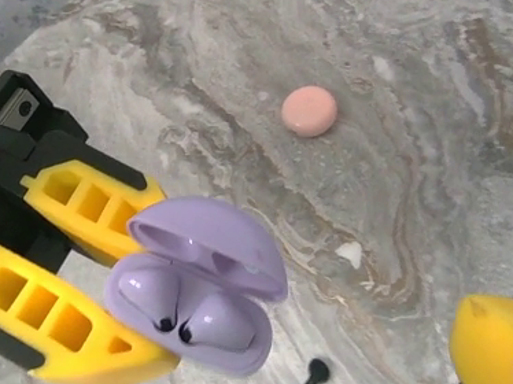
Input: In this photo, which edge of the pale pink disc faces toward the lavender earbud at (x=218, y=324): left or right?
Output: left
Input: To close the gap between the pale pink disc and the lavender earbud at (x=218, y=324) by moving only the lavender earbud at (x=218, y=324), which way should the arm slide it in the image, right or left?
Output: right
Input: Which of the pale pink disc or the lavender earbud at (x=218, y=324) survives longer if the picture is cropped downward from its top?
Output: the lavender earbud
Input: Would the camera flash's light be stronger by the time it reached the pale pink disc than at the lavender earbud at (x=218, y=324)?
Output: no
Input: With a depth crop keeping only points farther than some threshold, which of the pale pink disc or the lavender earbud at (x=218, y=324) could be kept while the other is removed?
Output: the pale pink disc
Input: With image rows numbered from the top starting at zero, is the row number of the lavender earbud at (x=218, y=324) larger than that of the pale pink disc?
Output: yes
